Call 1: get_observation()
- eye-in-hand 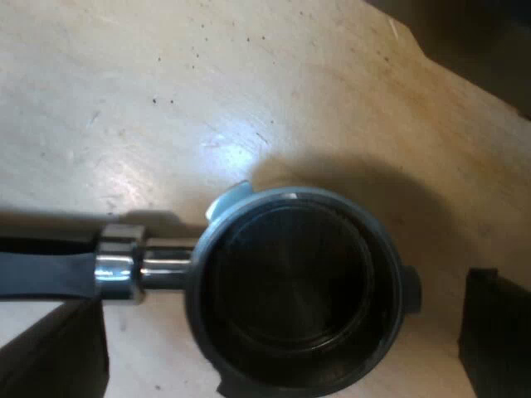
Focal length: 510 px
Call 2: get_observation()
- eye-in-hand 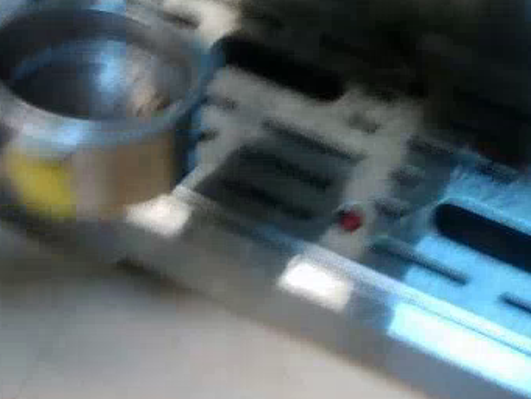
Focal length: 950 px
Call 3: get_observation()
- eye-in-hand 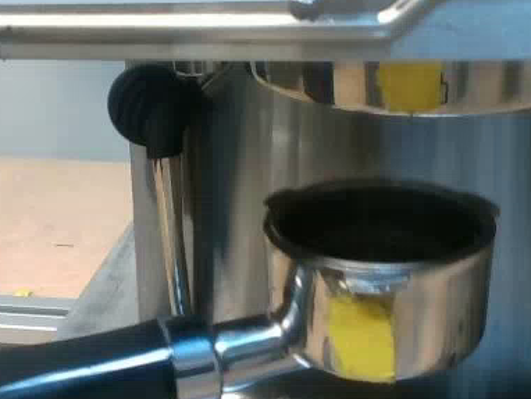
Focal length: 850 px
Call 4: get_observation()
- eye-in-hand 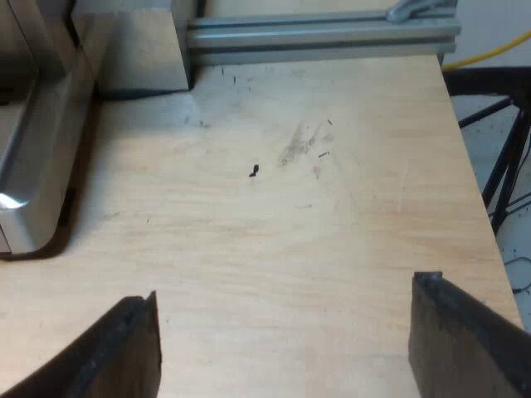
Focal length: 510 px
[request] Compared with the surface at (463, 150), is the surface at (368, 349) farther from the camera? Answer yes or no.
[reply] no
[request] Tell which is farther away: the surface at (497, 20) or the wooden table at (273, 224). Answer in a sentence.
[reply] That's the surface at (497, 20).
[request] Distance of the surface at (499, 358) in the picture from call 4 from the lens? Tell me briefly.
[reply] Roughly 7.8 centimeters from the viewpoint.
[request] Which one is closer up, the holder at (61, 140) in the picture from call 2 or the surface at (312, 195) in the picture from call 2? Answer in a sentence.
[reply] It's the holder at (61, 140) in the picture from call 2.
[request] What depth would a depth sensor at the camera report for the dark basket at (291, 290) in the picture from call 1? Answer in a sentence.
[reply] I'd say 16.5 centimeters.
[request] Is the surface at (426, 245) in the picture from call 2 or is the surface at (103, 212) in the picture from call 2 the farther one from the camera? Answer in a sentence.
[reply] The surface at (426, 245) in the picture from call 2 is farther.
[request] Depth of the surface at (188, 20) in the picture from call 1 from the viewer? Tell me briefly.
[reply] About 16.0 centimeters.
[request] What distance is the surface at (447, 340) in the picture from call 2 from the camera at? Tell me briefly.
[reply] Estimated at 32.6 centimeters.
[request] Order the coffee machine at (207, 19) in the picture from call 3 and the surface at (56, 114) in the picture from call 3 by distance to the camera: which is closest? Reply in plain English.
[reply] The coffee machine at (207, 19) in the picture from call 3, I think.
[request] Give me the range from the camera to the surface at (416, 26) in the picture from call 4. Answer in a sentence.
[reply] Its depth is about 44.4 centimeters.
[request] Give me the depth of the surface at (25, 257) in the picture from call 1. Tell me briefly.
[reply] 15.4 centimeters or so.
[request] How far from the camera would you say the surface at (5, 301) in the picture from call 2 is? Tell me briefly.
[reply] Estimated at 39.9 centimeters.
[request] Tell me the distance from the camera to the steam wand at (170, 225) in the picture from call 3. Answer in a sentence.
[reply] The depth is 29.8 centimeters.
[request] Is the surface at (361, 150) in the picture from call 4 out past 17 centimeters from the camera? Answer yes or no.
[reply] yes
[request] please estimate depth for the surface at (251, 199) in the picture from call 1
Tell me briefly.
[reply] Somewhere near 13.8 centimeters.
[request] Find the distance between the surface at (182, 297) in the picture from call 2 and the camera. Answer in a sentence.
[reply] I'd say 39.7 centimeters.
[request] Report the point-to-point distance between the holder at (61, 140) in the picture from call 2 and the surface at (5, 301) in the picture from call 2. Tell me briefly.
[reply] Approximately 18.3 centimeters.
